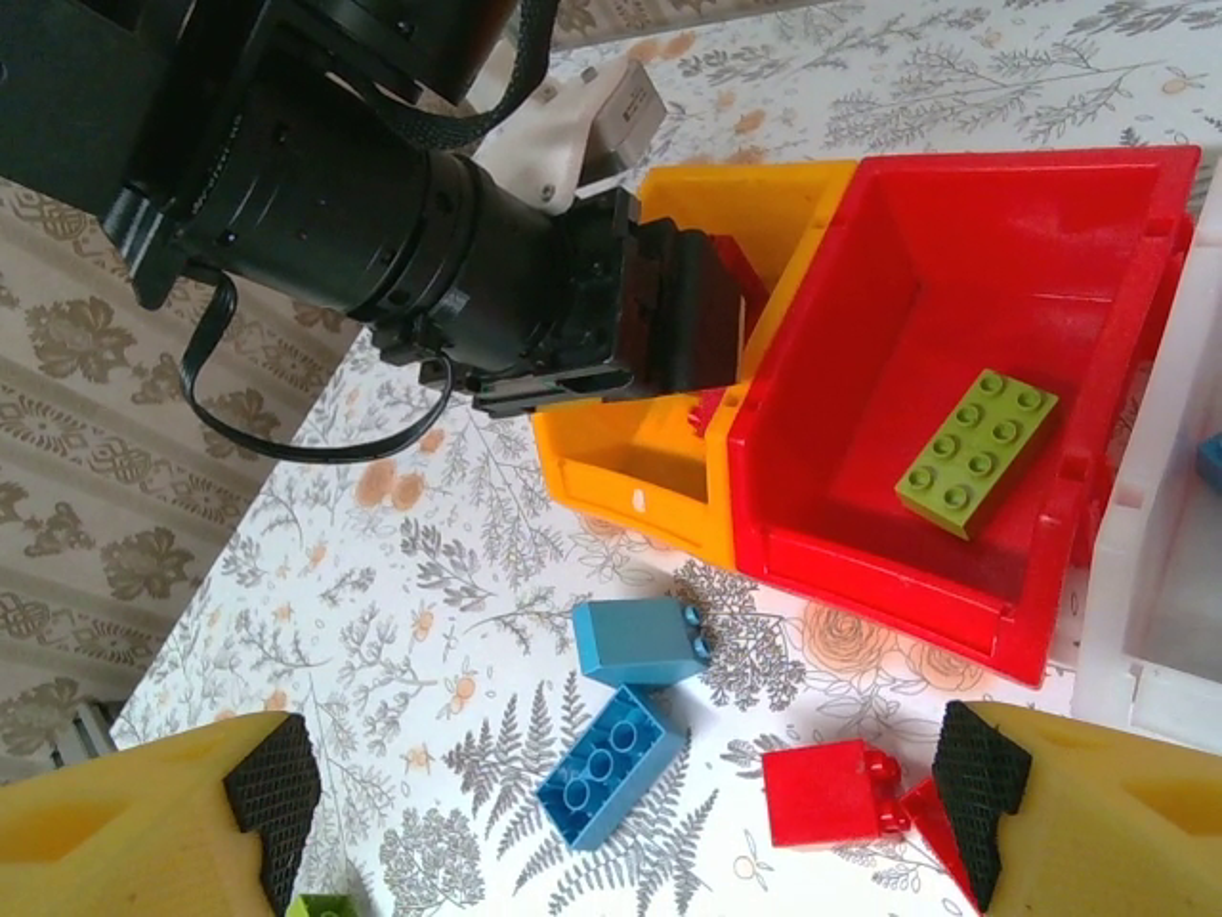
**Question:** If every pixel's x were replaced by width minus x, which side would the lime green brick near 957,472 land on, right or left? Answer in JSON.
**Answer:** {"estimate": "left"}

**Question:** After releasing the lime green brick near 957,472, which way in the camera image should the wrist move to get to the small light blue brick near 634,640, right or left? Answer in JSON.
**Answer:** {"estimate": "left"}

